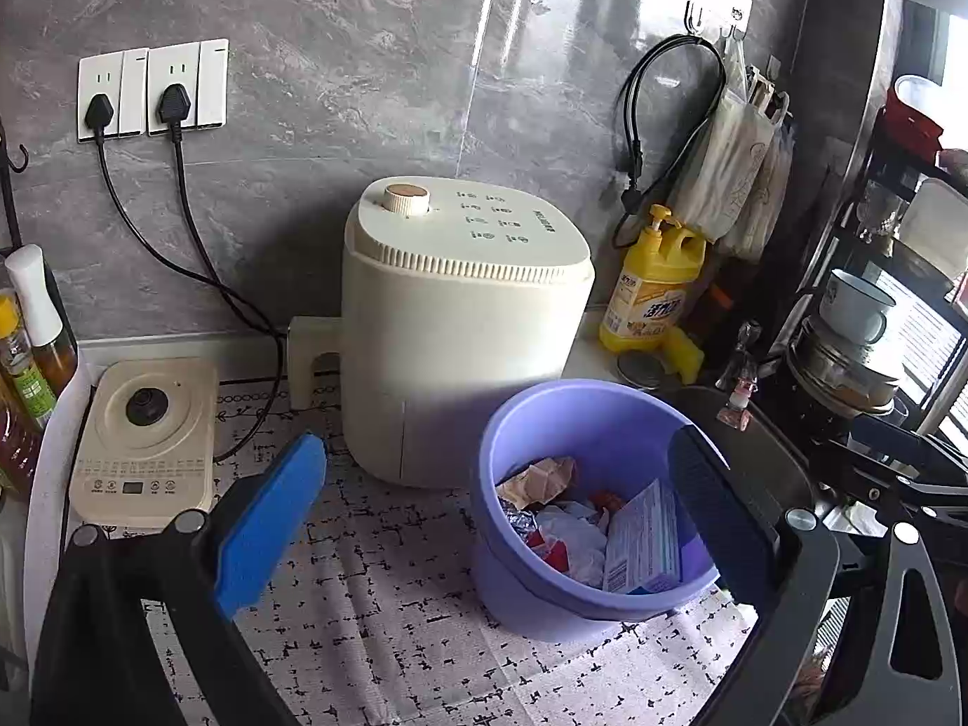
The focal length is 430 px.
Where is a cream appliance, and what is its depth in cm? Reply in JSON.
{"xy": [460, 325], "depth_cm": 29.8}
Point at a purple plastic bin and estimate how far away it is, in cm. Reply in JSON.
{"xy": [530, 570], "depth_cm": 19.9}
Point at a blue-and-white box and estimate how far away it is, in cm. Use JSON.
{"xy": [642, 539], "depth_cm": 28.2}
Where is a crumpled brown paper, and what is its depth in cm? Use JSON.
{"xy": [541, 479], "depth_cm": 34.0}
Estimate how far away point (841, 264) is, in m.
0.614
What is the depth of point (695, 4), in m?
0.441
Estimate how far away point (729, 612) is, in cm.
31.4
